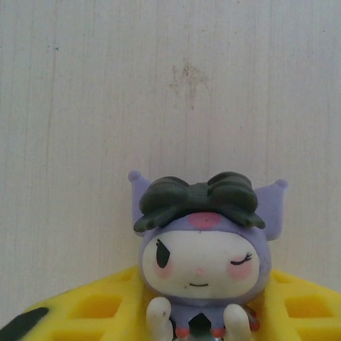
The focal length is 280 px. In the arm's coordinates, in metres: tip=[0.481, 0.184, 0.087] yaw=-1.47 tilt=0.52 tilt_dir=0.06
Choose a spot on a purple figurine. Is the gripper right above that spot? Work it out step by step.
Purple figurine: at (203, 249)
Spot straight below the gripper: (203, 280)
Gap right in the image ≈ 0.000 m
Gap up in the image ≈ 0.016 m
Image right, in the arm's axes = (cos(yaw), sin(yaw)) = (cos(-1.47), sin(-1.47)) = (0.101, -0.995)
Image up, in the arm's axes = (-sin(yaw), cos(yaw)) = (0.995, 0.101)
Move = gap right · image right + gap up · image up = 0.000 · (0.101, -0.995) + 0.016 · (0.995, 0.101) = (0.016, 0.002) m
Goal = tip + move = (0.481, 0.184) + (0.016, 0.002) = (0.497, 0.186) m
Distance to move = √(0.016² + 0.002²) = 0.016 m
Lined up (within 0.02 m)? 0.016 < 0.02, so yes
